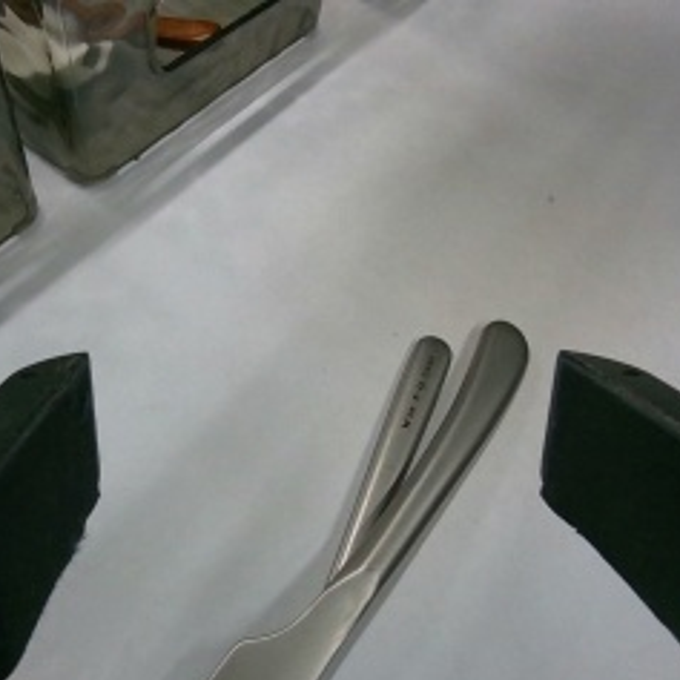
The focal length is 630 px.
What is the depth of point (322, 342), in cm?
21.0
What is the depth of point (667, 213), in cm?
26.2
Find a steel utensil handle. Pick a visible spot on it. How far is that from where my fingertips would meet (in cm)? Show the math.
Where the fingertips would meet: pixel (325, 386), depth ≈ 11.4 cm
Steel utensil handle: pixel (503, 351), depth ≈ 21.4 cm
Ahead = object depth - fingertip depth = 21.4 - 11.4 = 10.0 cm
Right of the fingertips ≈ 7.0 cm
Down from the fingertips ≈ -0.5 cm
Straight-line distance = √(ahead² + right² + down²) = √(10.0² + 7.0² + (-0.5)²) = 12.2 cm
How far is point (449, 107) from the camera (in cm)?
27.8
